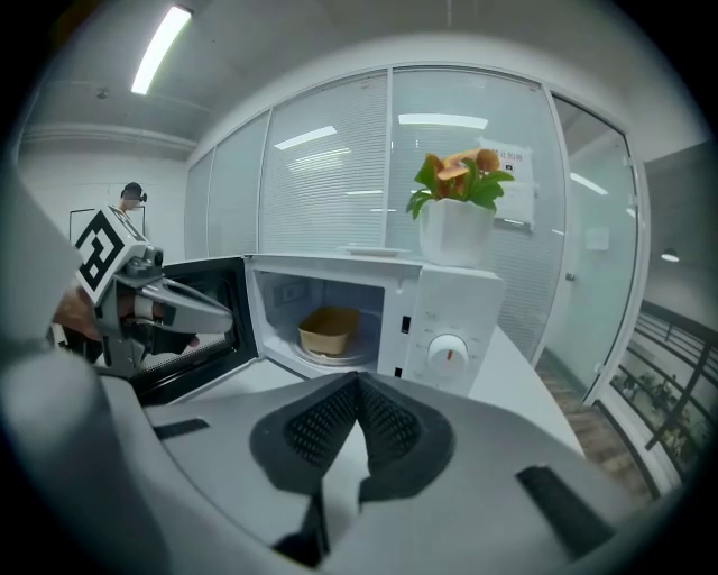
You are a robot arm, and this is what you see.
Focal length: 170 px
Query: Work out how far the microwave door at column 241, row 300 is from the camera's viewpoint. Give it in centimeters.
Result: 31.1 centimeters
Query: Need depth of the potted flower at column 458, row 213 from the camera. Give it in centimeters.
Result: 14.2 centimeters
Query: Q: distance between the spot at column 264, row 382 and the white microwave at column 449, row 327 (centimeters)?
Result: 35.9 centimeters
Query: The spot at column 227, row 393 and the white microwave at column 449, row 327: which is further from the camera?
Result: The spot at column 227, row 393
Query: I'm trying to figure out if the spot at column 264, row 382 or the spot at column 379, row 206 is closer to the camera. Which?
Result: The spot at column 264, row 382
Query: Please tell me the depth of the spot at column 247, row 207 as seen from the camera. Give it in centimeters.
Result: 129.3 centimeters
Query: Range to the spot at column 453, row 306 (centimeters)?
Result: 14.5 centimeters
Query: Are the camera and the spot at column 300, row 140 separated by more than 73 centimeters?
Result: Yes
